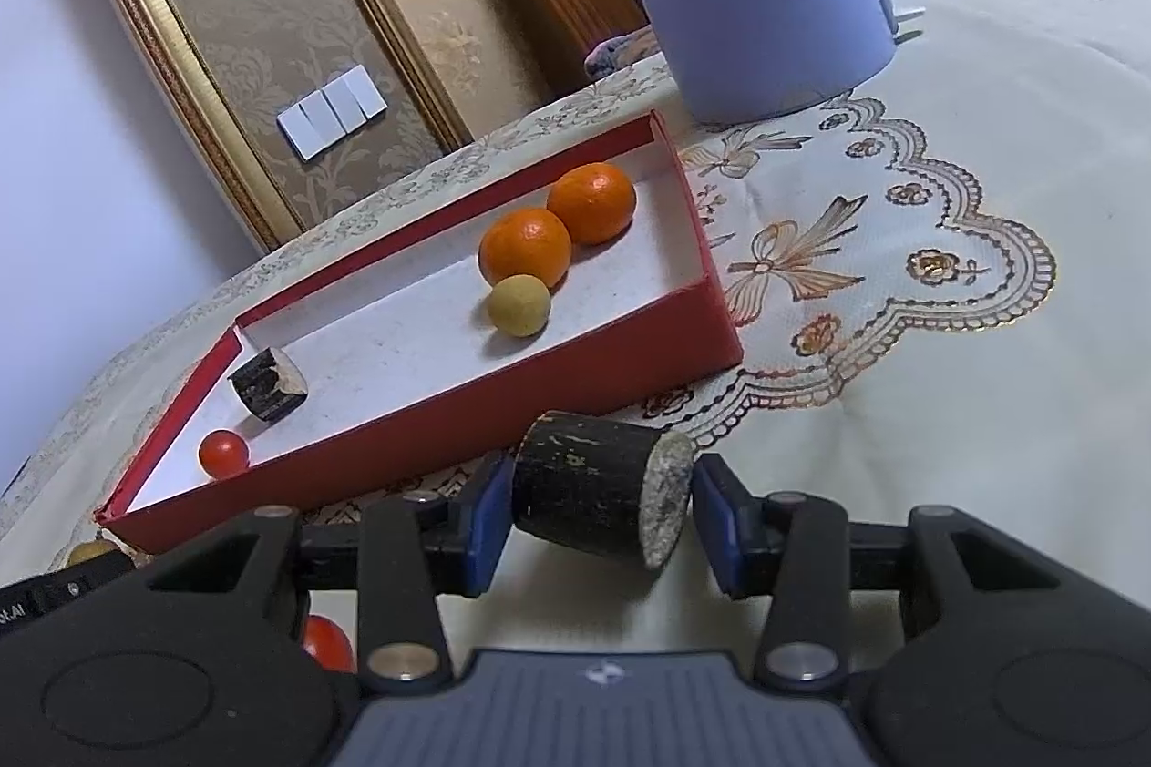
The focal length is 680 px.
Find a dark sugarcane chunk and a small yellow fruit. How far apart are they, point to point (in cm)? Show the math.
Dark sugarcane chunk: pixel (599, 486), depth ≈ 12.5 cm
Small yellow fruit: pixel (518, 305), depth ≈ 27.9 cm
Offset across the image ≈ 4.7 cm
Depth offset = 27.9 - 12.5 = 15.4 cm
Straight-line distance = sqrt(offset across the image^2 + depth offset^2) = sqrt(4.7^2 + 15.4^2) = 16.1 cm
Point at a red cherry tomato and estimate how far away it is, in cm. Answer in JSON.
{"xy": [325, 642], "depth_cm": 15.7}
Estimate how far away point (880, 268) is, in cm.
21.9
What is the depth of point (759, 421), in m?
0.192
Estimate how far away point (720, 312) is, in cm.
20.8
